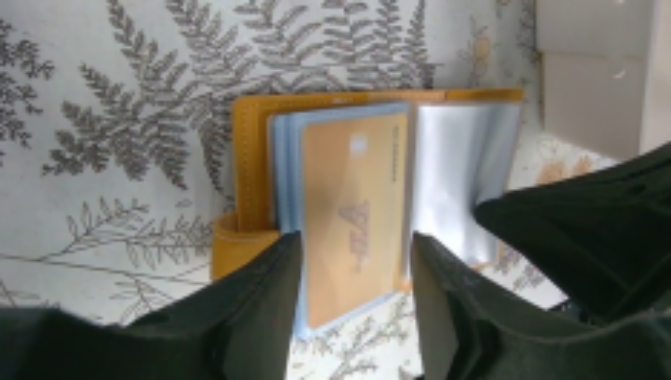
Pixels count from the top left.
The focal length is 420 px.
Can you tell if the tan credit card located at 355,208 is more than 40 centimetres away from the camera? No.
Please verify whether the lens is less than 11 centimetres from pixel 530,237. No.
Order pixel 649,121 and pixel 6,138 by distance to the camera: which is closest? Of pixel 649,121 and pixel 6,138, the lower depth value goes to pixel 6,138.
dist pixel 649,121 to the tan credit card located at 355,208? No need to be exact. Going straight from pixel 649,121 to the tan credit card located at 355,208 covers 15 centimetres.
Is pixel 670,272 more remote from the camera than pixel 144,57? Yes.
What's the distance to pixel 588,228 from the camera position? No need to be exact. From the look of it, pixel 588,228 is 18 centimetres from the camera.
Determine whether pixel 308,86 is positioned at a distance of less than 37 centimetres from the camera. Yes.
